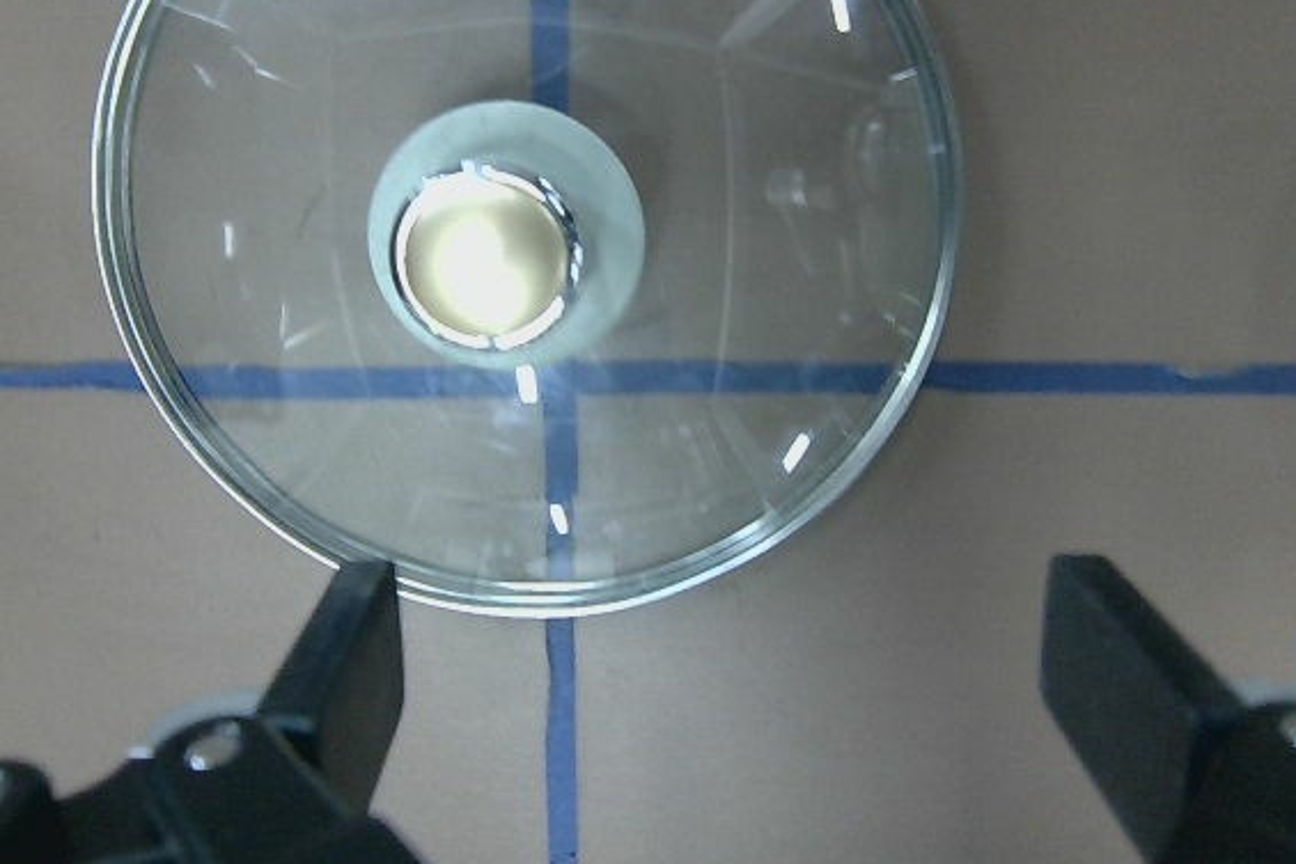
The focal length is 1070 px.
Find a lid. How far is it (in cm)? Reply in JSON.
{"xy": [528, 170], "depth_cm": 24.2}
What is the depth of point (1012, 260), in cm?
30.0
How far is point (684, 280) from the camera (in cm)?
30.4
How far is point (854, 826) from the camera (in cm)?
35.2
